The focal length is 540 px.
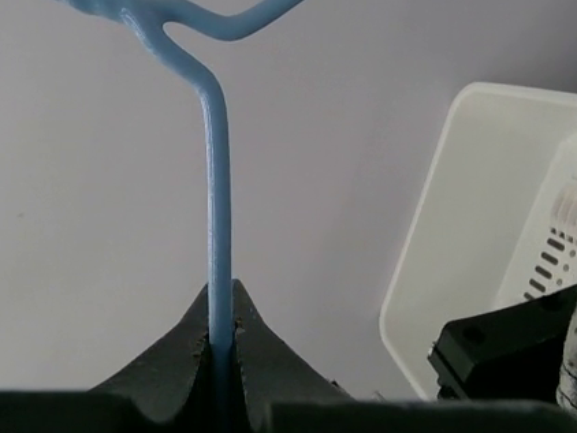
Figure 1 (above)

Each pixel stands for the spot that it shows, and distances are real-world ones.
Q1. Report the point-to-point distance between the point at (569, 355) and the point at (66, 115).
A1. roughly 53.8 cm

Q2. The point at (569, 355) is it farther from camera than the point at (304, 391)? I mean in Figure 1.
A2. yes

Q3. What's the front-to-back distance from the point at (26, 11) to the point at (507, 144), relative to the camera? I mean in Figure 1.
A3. roughly 15.5 cm

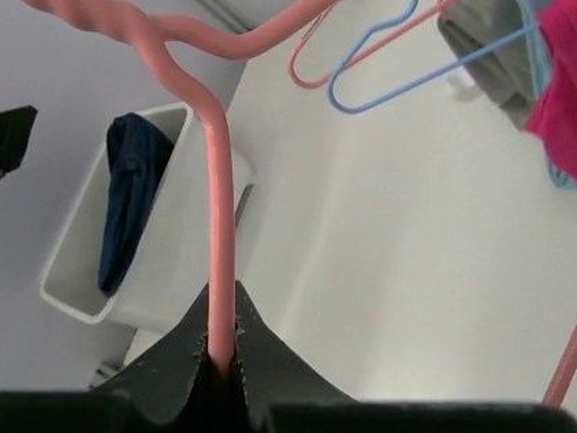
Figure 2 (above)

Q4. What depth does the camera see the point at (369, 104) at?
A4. roughly 74.1 cm

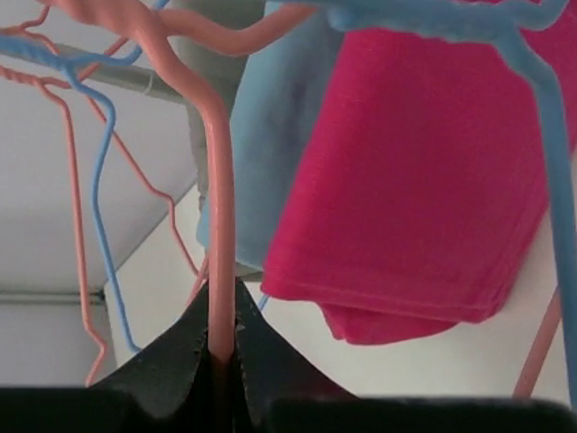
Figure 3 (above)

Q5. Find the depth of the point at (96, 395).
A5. roughly 3.3 cm

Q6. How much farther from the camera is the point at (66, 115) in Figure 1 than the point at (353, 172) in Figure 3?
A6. 27.2 cm

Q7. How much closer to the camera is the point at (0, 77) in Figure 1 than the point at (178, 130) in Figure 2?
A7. 31.2 cm

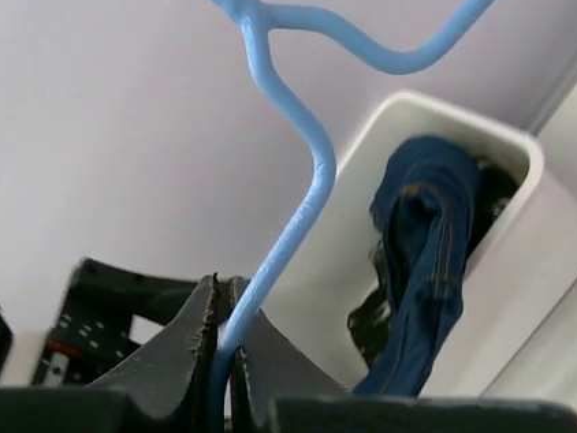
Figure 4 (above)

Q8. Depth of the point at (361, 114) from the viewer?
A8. roughly 69.0 cm

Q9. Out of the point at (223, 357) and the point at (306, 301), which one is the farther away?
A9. the point at (306, 301)

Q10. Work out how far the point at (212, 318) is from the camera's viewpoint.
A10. roughly 11.1 cm

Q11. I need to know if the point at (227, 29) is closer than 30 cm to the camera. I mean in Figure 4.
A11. no

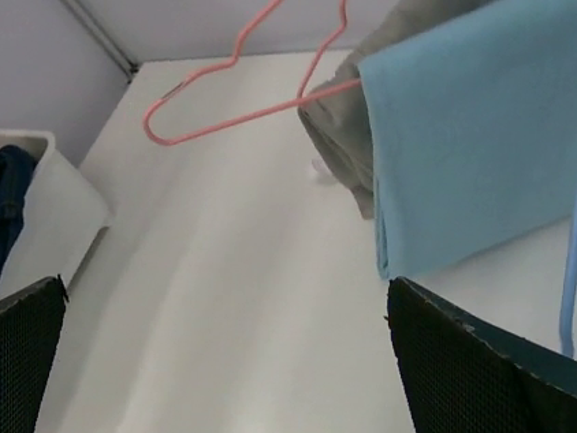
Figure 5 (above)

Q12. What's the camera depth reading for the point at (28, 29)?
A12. roughly 89.6 cm

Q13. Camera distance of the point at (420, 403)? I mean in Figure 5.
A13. roughly 12.9 cm

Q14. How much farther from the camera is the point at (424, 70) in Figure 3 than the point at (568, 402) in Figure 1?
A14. 12.1 cm

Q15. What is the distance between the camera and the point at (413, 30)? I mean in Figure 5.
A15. roughly 42.0 cm

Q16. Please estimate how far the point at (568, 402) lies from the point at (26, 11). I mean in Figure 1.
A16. roughly 57.4 cm

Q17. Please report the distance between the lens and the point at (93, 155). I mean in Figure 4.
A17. roughly 58.7 cm

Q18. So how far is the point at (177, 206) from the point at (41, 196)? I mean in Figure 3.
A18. roughly 21.6 cm

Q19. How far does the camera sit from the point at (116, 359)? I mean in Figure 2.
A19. roughly 95.2 cm

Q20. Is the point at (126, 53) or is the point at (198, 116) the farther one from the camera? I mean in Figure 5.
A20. the point at (126, 53)

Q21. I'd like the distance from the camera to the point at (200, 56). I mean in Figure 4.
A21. roughly 58.4 cm

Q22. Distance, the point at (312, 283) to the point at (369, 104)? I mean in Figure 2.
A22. roughly 25.5 cm

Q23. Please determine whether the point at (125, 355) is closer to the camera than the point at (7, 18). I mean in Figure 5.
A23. yes

